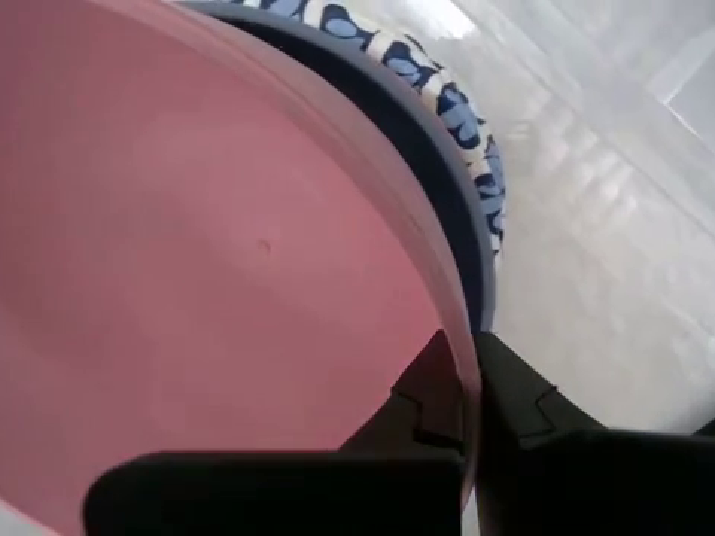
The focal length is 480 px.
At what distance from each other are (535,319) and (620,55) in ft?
0.491

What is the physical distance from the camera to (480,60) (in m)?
0.241

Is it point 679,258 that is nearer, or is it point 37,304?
point 37,304

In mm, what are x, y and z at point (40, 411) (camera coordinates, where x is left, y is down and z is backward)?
(94, 43, -151)

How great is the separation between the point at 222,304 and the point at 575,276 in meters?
0.205

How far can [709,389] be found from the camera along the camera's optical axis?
0.276 meters

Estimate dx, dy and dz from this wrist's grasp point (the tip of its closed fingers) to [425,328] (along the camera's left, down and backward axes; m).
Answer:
(0.004, -0.005, -0.006)

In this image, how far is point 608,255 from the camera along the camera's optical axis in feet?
0.859

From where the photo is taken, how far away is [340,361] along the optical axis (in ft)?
0.450

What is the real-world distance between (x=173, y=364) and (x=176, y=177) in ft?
0.197

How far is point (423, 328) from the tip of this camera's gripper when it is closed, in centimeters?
0.9

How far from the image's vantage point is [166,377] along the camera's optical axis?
0.157 m

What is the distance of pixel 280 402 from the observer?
147mm

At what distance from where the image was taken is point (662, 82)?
0.233m

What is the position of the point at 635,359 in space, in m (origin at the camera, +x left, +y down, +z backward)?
(-0.171, 0.056, -0.278)

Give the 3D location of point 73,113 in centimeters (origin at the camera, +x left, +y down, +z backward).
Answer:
(7.0, -3.8, -12.6)

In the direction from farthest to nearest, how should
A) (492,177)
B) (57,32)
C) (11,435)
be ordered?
(492,177)
(11,435)
(57,32)

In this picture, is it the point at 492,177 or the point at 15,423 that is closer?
the point at 15,423

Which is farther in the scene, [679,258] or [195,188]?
[679,258]

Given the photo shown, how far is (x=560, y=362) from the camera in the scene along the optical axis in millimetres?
286

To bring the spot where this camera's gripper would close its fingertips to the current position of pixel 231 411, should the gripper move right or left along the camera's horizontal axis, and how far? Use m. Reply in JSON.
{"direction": "left", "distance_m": 0.059}

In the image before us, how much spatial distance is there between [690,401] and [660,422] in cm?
2.3

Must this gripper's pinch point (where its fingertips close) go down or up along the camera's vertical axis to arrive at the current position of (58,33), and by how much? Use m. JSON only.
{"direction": "up", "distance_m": 0.071}

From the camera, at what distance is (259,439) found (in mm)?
147

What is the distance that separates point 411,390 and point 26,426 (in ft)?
0.437

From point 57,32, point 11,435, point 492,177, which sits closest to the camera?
point 57,32

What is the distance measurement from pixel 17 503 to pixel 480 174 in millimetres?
190
